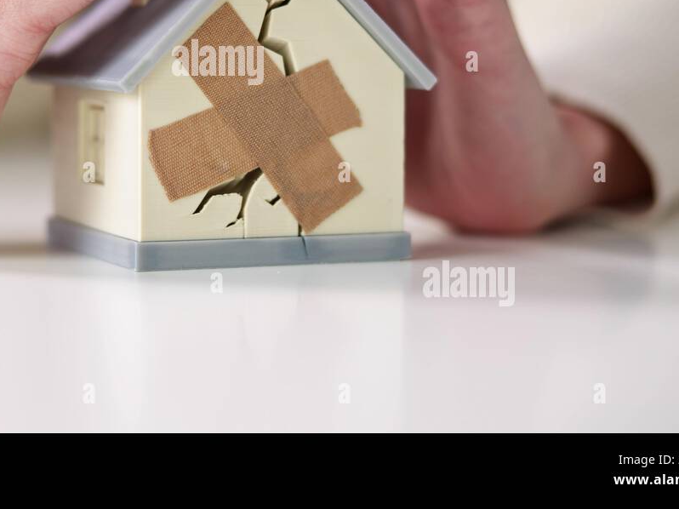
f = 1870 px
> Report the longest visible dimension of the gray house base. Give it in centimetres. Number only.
9.8
